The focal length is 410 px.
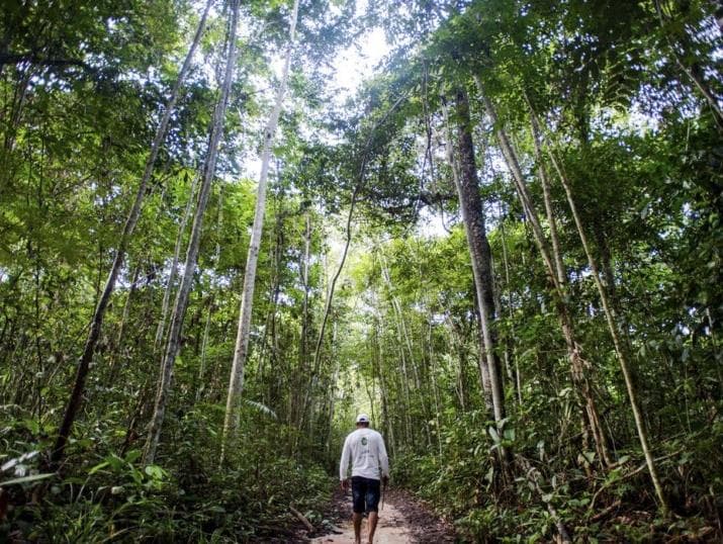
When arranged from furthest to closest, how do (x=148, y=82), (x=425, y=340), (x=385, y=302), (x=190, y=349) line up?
(x=385, y=302) > (x=425, y=340) > (x=190, y=349) > (x=148, y=82)

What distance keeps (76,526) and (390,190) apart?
7327mm

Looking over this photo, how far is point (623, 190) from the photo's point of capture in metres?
5.12

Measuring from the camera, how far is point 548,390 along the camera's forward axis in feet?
18.1

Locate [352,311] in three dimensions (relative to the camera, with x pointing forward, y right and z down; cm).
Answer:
(1975, -44, 193)

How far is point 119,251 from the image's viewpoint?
4.13m

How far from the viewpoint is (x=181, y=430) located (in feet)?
17.4

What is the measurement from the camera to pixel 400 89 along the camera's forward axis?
21.9 feet

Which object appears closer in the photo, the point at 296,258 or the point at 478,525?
the point at 478,525

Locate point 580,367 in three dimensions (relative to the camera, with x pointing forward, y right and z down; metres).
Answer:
(3.95, 2.12, 0.92)

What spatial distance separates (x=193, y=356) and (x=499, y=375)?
742 centimetres

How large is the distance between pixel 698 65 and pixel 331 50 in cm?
1015

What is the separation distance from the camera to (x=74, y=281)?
499cm

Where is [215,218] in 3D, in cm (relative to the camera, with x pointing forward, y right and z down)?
(962, -342, -125)

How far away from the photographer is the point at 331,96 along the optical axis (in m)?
9.85

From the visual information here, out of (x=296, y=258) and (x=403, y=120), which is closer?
(x=403, y=120)

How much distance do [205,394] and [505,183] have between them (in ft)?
24.5

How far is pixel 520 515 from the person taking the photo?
13.6 ft

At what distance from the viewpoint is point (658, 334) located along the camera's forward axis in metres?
3.00

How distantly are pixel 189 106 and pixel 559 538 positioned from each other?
6601 mm

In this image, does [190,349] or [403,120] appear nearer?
[403,120]

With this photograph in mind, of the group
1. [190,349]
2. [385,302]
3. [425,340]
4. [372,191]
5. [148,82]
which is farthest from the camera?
[385,302]

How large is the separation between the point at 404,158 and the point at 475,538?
6.68 m
